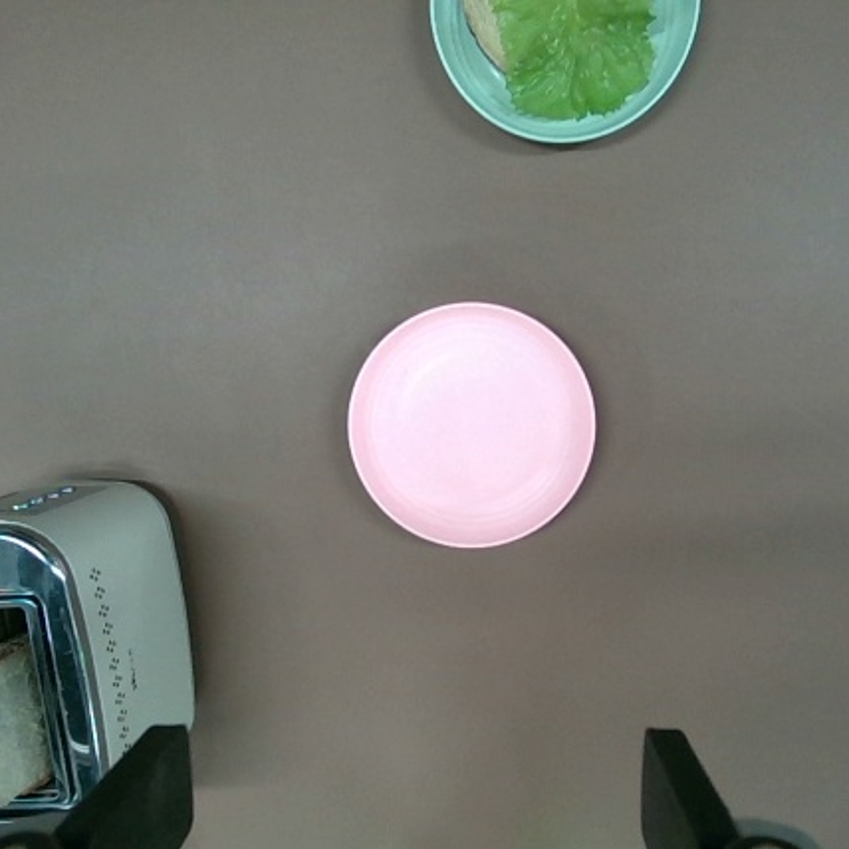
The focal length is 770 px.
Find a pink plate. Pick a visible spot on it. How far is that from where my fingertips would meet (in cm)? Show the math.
Where the fingertips would meet: at (416, 775), depth ≈ 16.4 cm
Pink plate: at (473, 407), depth ≈ 63.3 cm
Forward = object depth - fingertip depth = 63.3 - 16.4 = 46.9 cm
Right of the fingertips ≈ 1.7 cm
Down from the fingertips ≈ -12.5 cm
Total distance = √(forward² + right² + down²) = √(46.9² + 1.7² + (-12.5)²) = 48.6 cm
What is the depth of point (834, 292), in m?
0.612
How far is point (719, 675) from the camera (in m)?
0.671
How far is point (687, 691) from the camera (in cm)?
67.5
